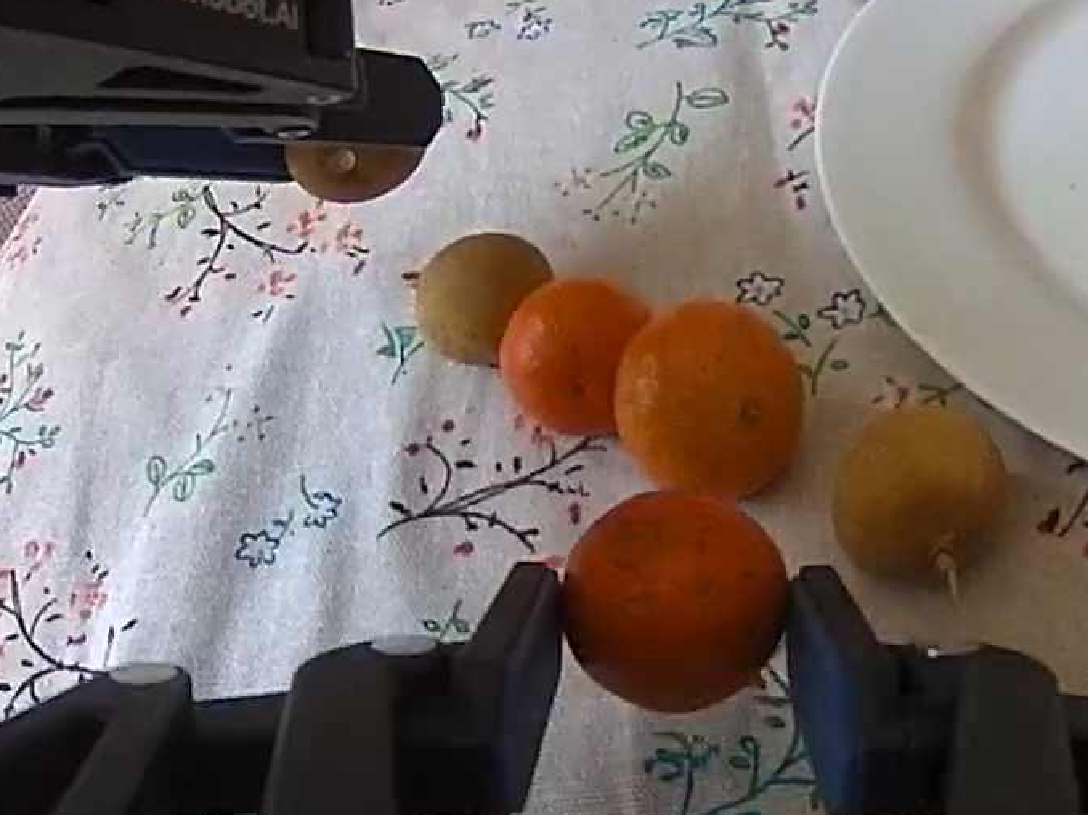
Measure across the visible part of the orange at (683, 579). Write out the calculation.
True size ≈ 2.5 cm
Edges: (624, 699), (723, 500)
Apparent size = sqrt((723 - 624)^2 + (699 - 500)^2) = 222 px
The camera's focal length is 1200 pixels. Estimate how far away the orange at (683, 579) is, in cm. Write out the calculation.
Distance = focal length * true size / apparent size = 1200 * 2.5 / 222 = 13.5 cm
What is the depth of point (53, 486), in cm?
25.7
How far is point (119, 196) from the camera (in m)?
0.330
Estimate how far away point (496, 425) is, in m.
0.238
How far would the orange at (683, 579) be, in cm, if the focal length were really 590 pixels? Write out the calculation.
Distance = focal length * true size / apparent size = 590 * 2.5 / 222 = 6.6 cm
